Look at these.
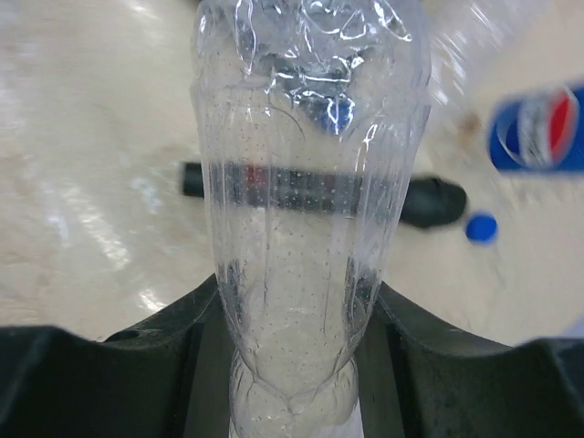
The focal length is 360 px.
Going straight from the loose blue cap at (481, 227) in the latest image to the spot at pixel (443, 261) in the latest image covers 0.051 meters.
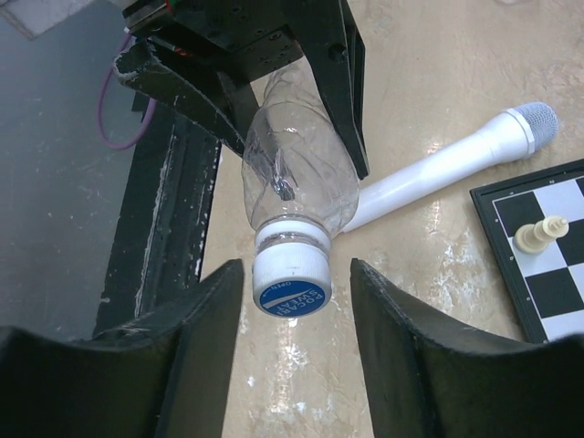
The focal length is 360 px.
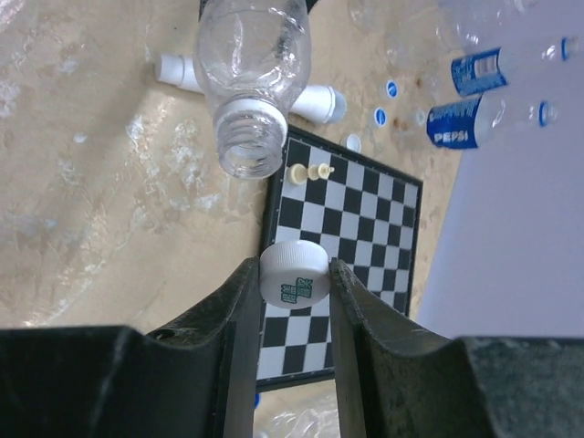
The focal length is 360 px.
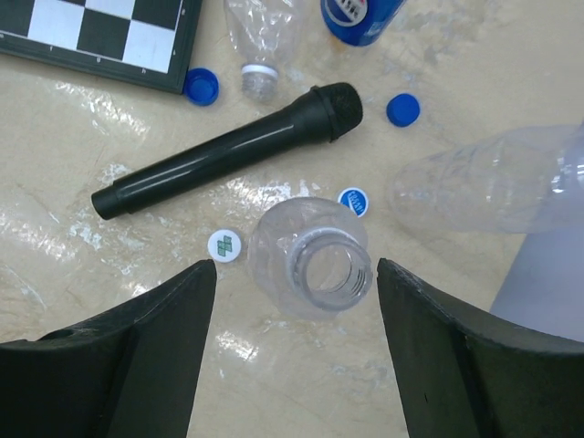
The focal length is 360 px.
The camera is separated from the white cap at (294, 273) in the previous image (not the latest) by 0.134 meters.
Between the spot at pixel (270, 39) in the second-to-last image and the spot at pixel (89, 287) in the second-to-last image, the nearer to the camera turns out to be the spot at pixel (270, 39) in the second-to-last image.
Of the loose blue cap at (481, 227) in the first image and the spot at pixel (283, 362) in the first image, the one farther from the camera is the loose blue cap at (481, 227) in the first image.
